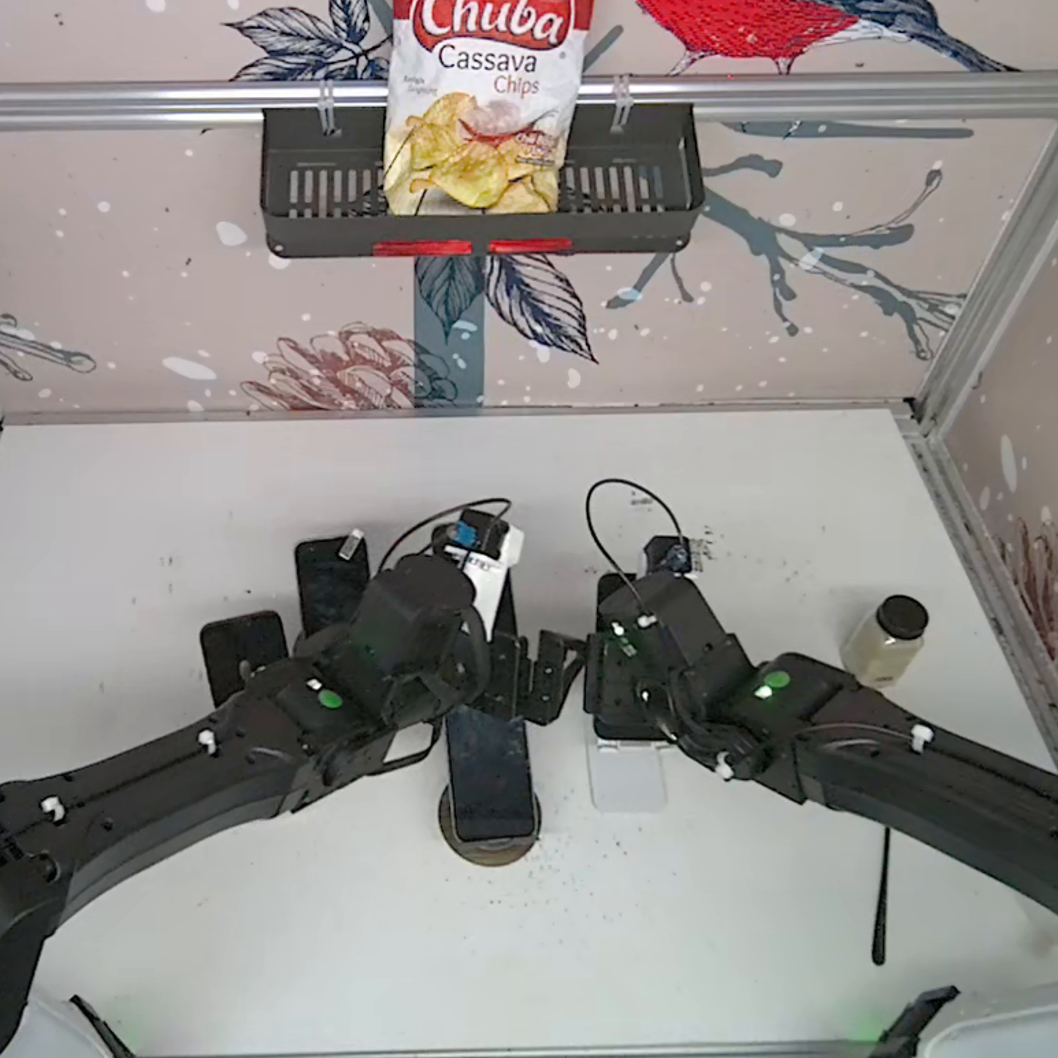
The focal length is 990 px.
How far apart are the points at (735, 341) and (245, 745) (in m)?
0.881
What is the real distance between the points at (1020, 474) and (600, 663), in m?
0.635
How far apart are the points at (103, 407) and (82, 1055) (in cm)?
83.1
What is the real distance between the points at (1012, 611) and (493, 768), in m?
0.662
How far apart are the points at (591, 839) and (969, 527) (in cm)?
63.9
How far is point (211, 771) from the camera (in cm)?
53.9
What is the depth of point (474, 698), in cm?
72.1
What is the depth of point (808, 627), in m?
1.053
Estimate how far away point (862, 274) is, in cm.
113.9
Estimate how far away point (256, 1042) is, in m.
0.802
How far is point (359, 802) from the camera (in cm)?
91.2
